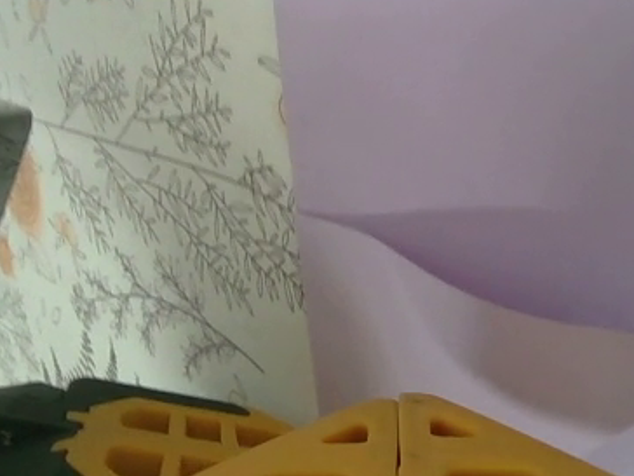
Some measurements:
### Would the spot at pixel x=406, y=421 be more than 7 inches from the camera in this shot? True or false?
False.

### Length of the straight line joining the spot at pixel x=110, y=436 and the spot at pixel x=382, y=330? Round it.
Roughly 2 inches.

### Calculate the distance from the spot at pixel x=406, y=421 to the spot at pixel x=222, y=88. Round it.
Roughly 4 inches.

### I'd like the distance from the camera to the spot at pixel x=504, y=196. Round it.
Roughly 4 inches.

### camera to the spot at pixel x=110, y=436 distance pls
Round it.
Roughly 5 inches.

### Is the distance from the camera to the spot at pixel x=382, y=330 greater than the distance to the spot at pixel x=222, y=88? True or false?
False.

### Estimate how far from the lens the spot at pixel x=56, y=429 is. Round it.
Roughly 5 inches.

